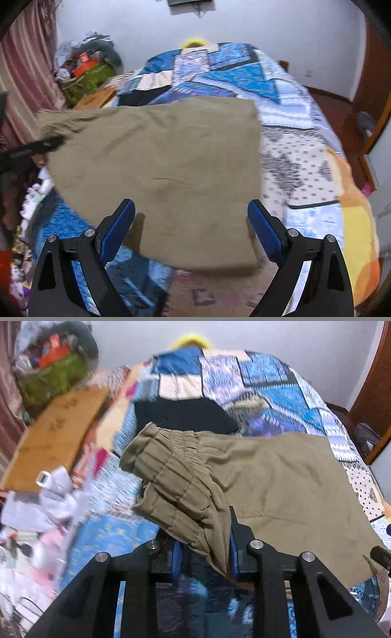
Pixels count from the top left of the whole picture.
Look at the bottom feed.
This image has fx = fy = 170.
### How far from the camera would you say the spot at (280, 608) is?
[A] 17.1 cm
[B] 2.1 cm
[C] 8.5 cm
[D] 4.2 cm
D

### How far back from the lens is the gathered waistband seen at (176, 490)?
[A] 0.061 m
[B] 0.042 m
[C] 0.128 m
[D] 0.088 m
D

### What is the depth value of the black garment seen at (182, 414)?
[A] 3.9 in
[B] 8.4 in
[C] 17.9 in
C

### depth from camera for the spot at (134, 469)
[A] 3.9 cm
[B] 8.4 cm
B

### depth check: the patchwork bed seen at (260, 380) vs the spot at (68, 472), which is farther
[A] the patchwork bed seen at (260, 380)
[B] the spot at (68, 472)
A

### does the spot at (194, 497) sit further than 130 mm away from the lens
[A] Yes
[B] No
B

